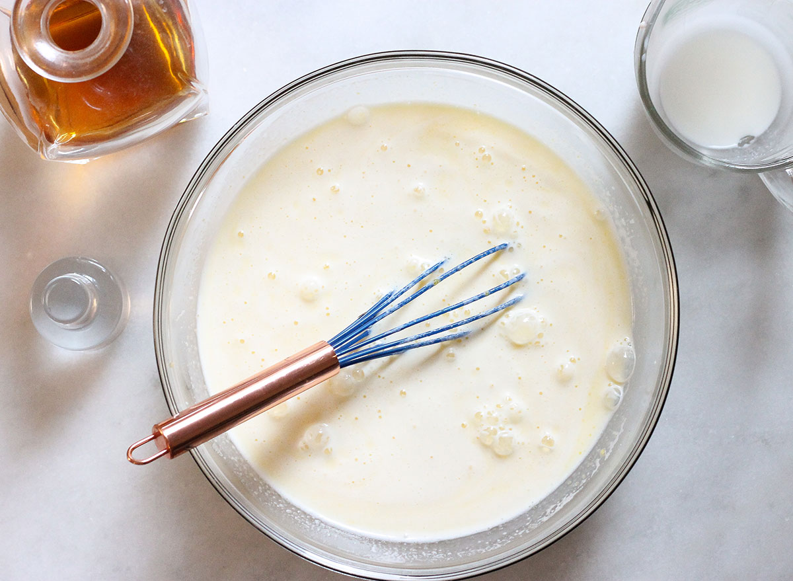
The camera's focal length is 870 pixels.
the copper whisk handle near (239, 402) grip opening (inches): 0.6
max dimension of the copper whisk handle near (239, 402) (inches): 4.0
